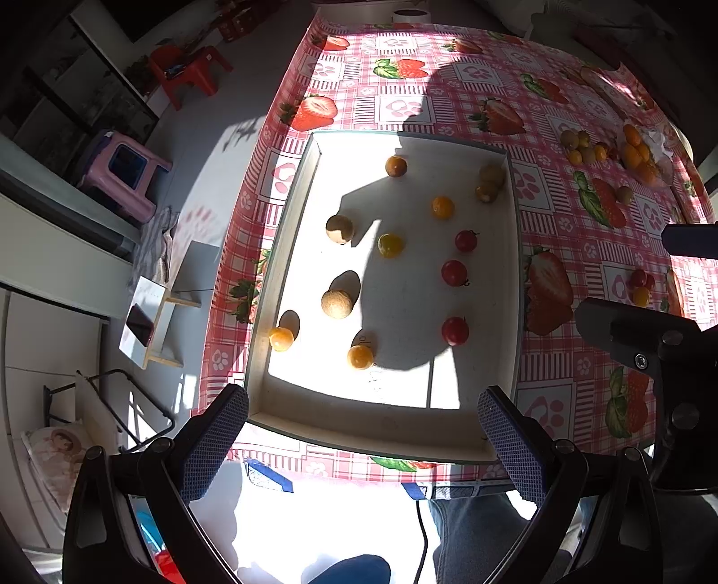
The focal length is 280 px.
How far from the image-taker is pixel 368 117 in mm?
293

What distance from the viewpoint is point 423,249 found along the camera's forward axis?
0.241 meters

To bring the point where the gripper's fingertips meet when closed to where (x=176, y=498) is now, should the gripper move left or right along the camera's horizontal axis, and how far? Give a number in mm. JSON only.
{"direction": "left", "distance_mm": 43}

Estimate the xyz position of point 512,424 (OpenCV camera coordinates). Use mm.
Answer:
(50, 39, 76)

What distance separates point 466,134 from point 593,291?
0.231m

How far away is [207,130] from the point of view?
113.9 centimetres

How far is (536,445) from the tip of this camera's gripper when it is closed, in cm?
8.6

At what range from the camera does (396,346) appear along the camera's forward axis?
22.6 cm

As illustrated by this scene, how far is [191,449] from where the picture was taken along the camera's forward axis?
0.060 meters

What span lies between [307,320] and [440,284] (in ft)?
0.393

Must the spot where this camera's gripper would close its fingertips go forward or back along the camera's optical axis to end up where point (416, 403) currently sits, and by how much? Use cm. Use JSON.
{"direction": "forward", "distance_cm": 8.4}

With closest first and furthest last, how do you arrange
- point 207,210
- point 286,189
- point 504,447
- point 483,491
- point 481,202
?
point 504,447 → point 483,491 → point 481,202 → point 286,189 → point 207,210

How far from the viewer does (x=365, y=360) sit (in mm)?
216

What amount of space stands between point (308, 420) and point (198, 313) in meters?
0.872

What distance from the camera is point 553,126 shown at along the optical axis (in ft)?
0.862

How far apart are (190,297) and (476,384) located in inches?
40.42

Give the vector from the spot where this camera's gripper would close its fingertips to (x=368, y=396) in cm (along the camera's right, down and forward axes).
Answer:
(0.6, 3.9, 8.9)

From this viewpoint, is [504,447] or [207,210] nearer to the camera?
[504,447]

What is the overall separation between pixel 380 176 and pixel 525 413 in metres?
0.269

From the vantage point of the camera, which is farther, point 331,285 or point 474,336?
point 331,285

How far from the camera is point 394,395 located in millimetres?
218

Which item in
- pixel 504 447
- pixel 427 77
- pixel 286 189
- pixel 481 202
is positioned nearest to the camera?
pixel 504 447

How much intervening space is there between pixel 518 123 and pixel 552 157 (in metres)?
0.066

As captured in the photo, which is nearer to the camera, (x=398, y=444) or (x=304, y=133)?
(x=398, y=444)

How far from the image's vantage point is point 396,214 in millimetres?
252

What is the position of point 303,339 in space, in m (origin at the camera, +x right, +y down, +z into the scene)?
(-0.051, 0.028, 0.236)

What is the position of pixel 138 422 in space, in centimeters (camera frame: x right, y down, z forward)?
(-96.4, 50.1, 83.1)
